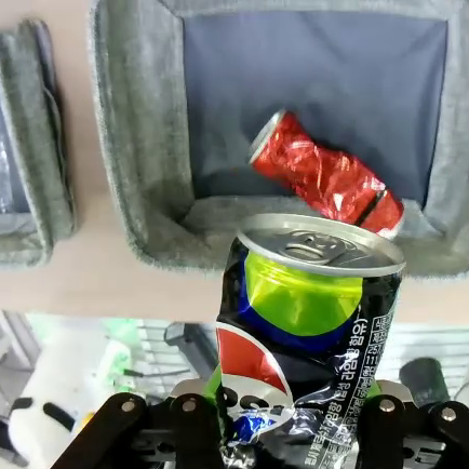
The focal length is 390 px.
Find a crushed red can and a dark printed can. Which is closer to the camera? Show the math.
Crushed red can: at (331, 178), depth ≈ 29.4 cm
Dark printed can: at (309, 291), depth ≈ 11.5 cm
Depths: 11.5 < 29.4
Answer: dark printed can
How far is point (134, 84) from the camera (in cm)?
28.2
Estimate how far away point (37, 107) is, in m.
0.270
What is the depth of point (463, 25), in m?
0.241
